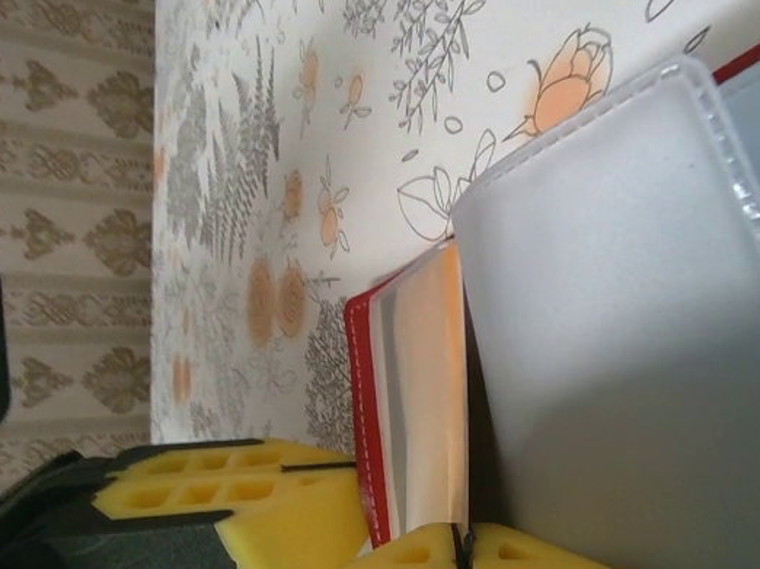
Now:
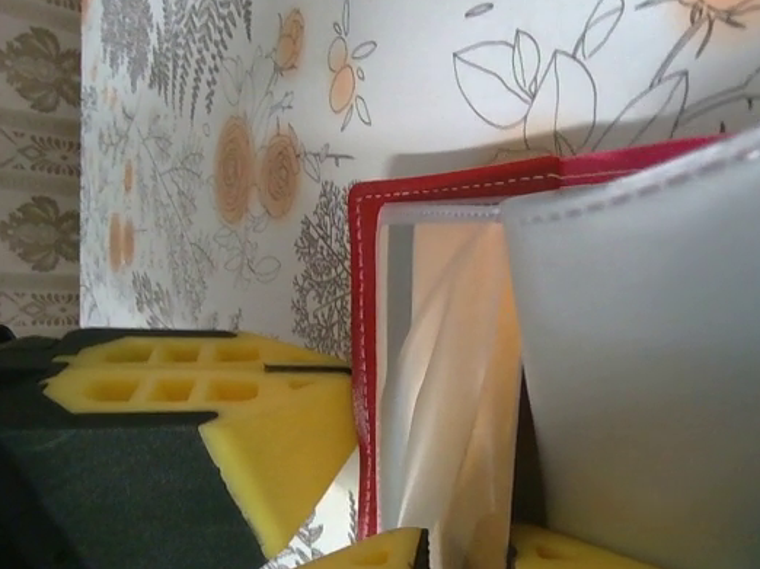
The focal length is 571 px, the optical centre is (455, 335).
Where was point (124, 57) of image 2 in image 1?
[182, 223]
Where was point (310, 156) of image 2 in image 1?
[311, 282]
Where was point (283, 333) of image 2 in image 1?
[301, 436]
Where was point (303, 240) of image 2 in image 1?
[310, 353]
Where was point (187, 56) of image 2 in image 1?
[225, 216]
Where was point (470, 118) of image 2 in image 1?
[413, 237]
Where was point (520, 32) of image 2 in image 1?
[436, 168]
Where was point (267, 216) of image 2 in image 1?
[284, 336]
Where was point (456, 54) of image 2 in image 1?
[399, 189]
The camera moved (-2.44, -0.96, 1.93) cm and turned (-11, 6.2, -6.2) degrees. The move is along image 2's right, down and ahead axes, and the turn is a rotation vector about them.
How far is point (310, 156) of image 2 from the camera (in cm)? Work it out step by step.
In image 1: (311, 282)
Lens distortion: small
Without the rotation = (311, 282) rotated by (11, -6.2, 6.2) degrees = (249, 144)
Shift in x = 249 - 310 = -61 px
Pixels from centre = 249 - 455 = -206 px
Depth = (focal length · move right - pixels from centre · move ahead) / shift = (571 · (-2.44) - (-206) · 1.93) / (-61) = (-1393.24 - (-397.58)) / (-61) = -995.66 / (-61) = 16.3 cm
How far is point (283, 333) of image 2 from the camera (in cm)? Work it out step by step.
In image 1: (301, 436)
Lens distortion: small
Without the rotation = (301, 436) rotated by (11, -6.2, 6.2) degrees = (230, 306)
Shift in x = 230 - 283 = -53 px
Pixels from centre = 230 - 455 = -225 px
Depth = (focal length · move right - pixels from centre · move ahead) / shift = (571 · (-2.44) - (-225) · 1.93) / (-53) = (-1393.24 - (-434.25)) / (-53) = -958.99 / (-53) = 18.1 cm
